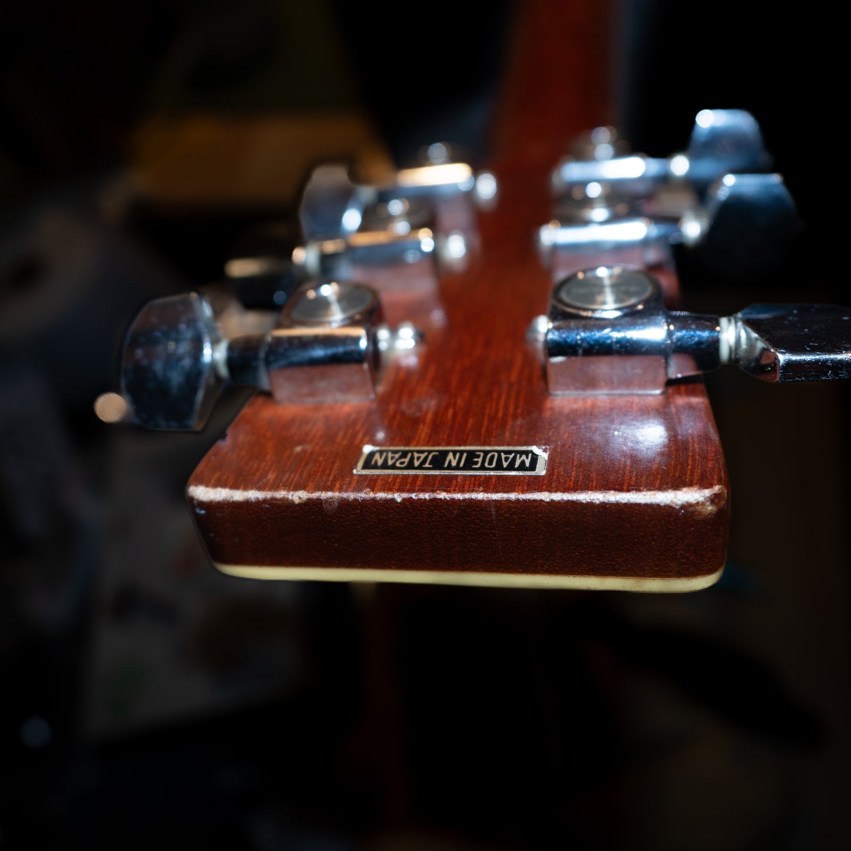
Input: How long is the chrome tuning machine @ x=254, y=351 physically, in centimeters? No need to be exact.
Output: around 4 centimeters
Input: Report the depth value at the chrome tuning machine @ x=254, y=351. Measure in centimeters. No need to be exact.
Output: Somewhere near 18 centimeters.
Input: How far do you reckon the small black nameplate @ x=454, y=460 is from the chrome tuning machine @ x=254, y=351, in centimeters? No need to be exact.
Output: ~4 centimeters
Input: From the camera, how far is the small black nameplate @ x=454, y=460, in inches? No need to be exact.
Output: Looks like 7 inches.
